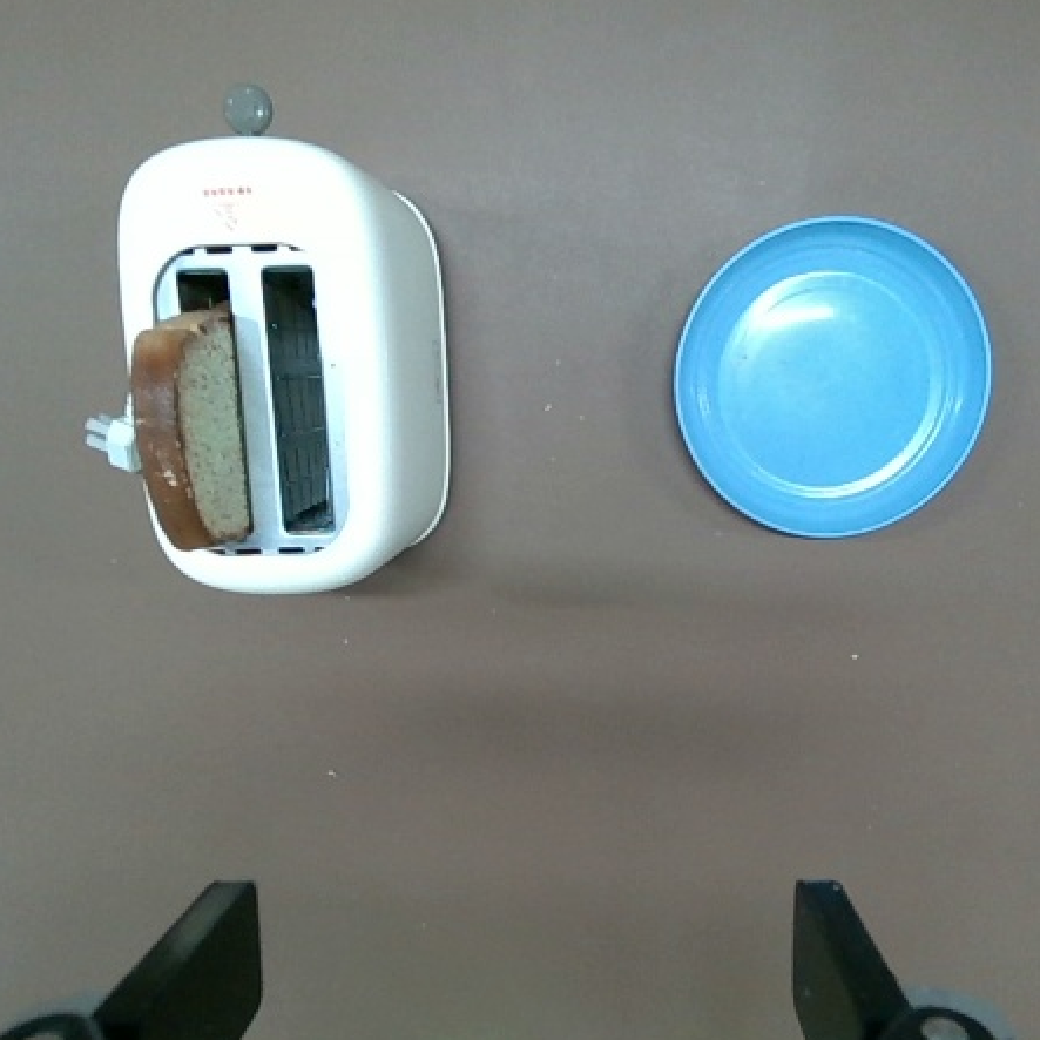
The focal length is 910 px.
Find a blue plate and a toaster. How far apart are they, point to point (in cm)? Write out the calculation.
Blue plate: pixel (832, 376), depth ≈ 58.4 cm
Toaster: pixel (264, 224), depth ≈ 42.5 cm
Difference in the image plane ≈ 31.1 cm
Depth difference = 58.4 - 42.5 = 15.9 cm
Total distance = sqrt(difference in the image plane^2 + depth difference^2) = sqrt(31.1^2 + 15.9^2) = 34.9 cm
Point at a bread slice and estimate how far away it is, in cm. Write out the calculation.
Position in the image: (186, 381)
Edge pixels: (178, 316), (199, 548)
Size in the image = sqrt((199 - 178)^2 + (548 - 316)^2) = 233 px
Physical size ≈ 10.2 cm
Depth = focal length * physical size / size in the image = 910 * 10.2 / 233 = 39.8 cm
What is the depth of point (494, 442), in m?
0.605
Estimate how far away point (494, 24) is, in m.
0.553
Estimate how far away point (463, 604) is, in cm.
62.8
